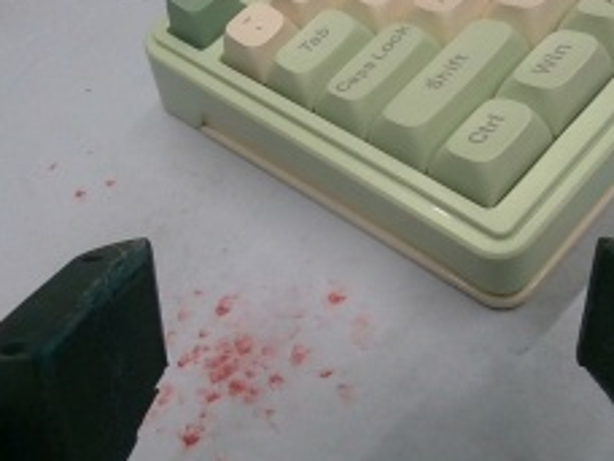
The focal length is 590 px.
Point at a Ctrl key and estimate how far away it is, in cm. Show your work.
Position in the image: (502, 138)
Endpoints: (455, 190), (529, 108)
Span in the image = √((529 − 455)² + (190 − 108)²) = 110 px
Real span ≈ 2.3 cm
Depth = focal length × real span ÷ span in the image = 590 × 2.3 ÷ 110 = 12.3 cm
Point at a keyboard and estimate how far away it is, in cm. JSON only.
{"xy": [459, 111], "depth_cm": 13.2}
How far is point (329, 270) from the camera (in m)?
0.156
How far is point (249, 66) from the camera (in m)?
0.158
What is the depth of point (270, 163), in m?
0.175
